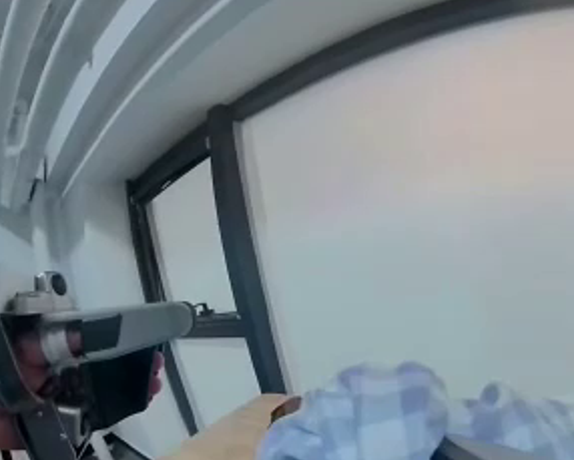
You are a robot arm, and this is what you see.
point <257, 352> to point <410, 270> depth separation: 342 millimetres
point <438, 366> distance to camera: 790 millimetres
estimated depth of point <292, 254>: 1180 millimetres
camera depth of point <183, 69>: 1035 millimetres
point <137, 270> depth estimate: 1869 millimetres
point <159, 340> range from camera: 216 millimetres
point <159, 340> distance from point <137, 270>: 1842 millimetres
